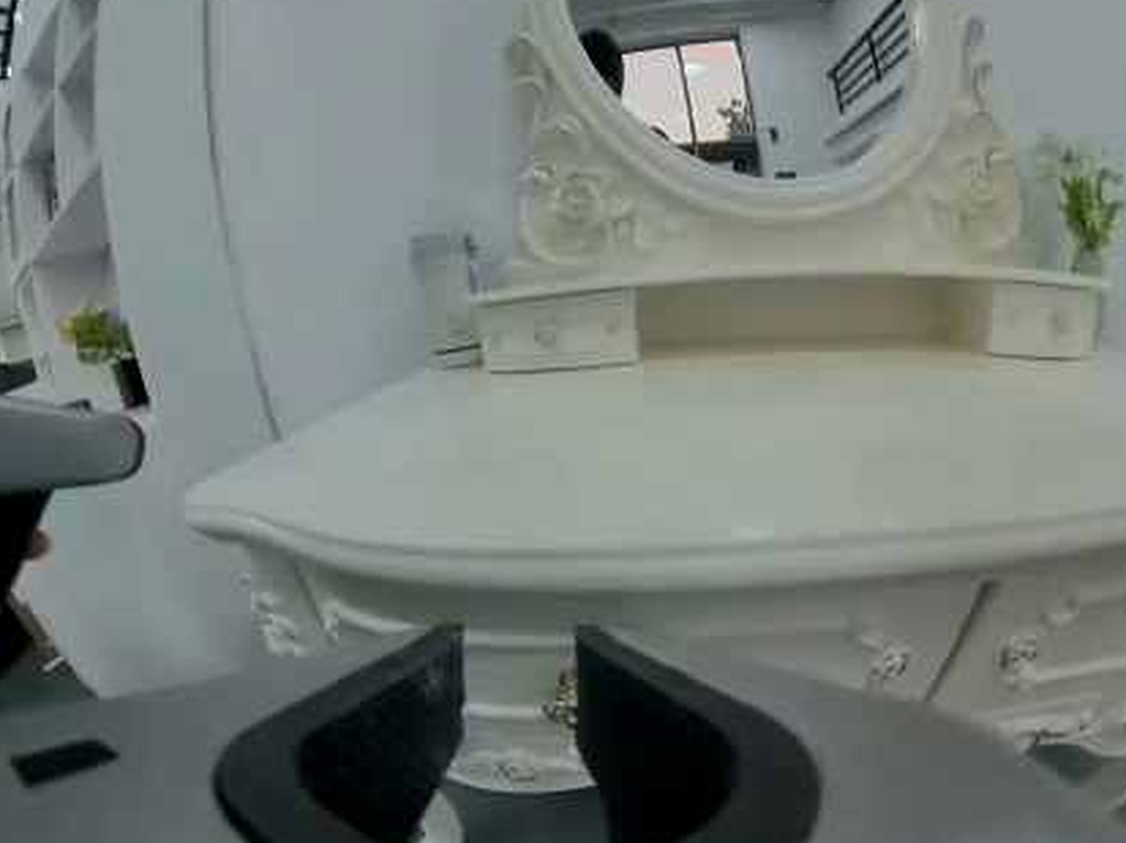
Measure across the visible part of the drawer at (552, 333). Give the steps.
Physical size ≈ 16.8 cm
Opposite edges: (482, 340), (637, 325)
Size in the image = √((637 − 482)² + (340 − 325)²) = 156 px
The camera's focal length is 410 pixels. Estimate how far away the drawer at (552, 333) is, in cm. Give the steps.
Distance = focal length × physical size / size in the image = 410 × 16.8 / 156 = 44.2 cm
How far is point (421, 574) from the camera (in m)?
0.17
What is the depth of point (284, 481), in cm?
25.7
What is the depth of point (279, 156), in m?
0.62
